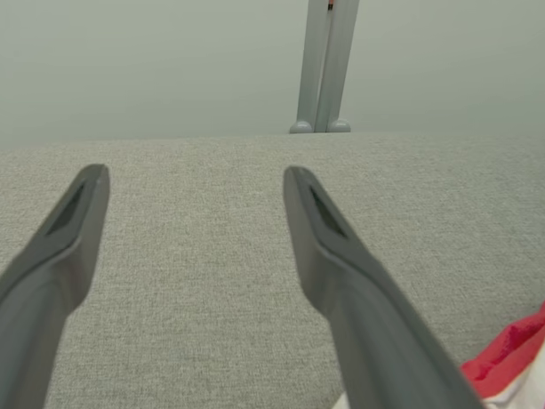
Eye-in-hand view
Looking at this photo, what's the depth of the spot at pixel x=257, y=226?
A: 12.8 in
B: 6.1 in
A

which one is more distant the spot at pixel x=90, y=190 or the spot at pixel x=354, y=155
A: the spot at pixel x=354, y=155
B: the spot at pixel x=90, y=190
A

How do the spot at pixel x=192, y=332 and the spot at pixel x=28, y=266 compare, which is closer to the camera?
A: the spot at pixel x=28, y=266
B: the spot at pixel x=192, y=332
A

